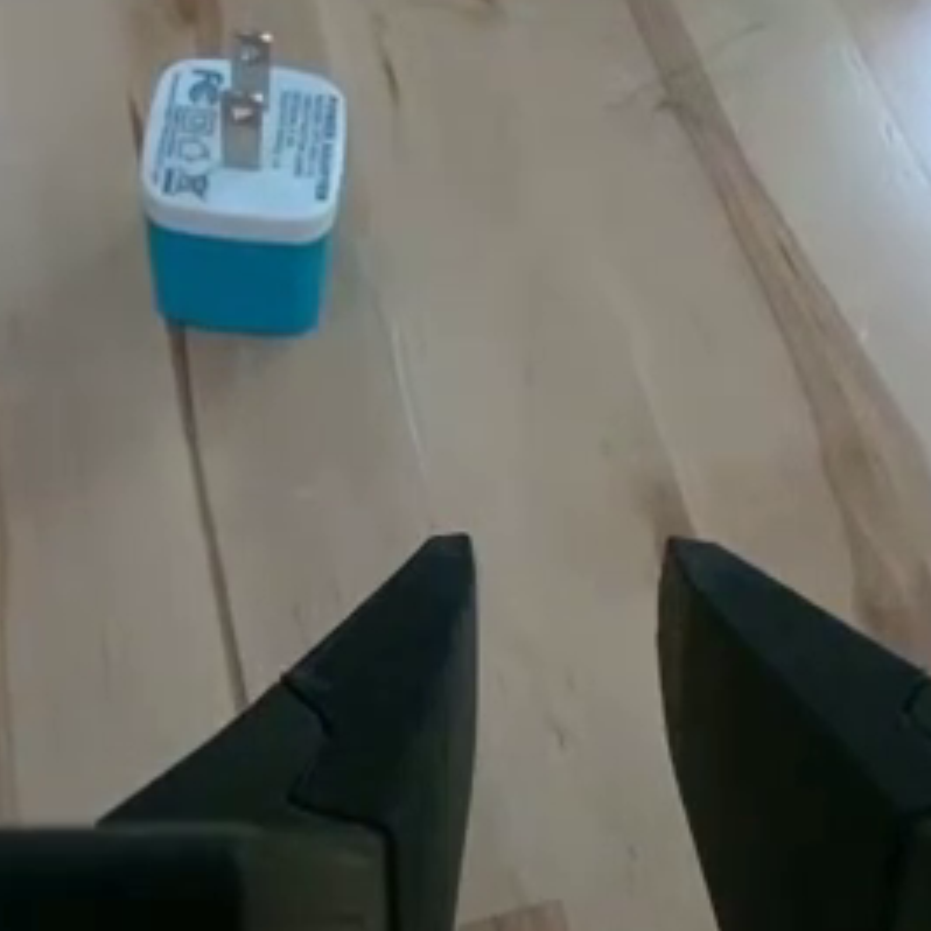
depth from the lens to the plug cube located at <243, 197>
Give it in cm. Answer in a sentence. The camera is separated from the plug cube located at <243, 197> by 18.5 centimetres.
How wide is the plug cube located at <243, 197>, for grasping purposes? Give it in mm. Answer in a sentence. The true width of the plug cube located at <243, 197> is 32 millimetres.
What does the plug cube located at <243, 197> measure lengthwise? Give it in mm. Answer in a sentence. Tip to tip, the plug cube located at <243, 197> measures about 53 millimetres.
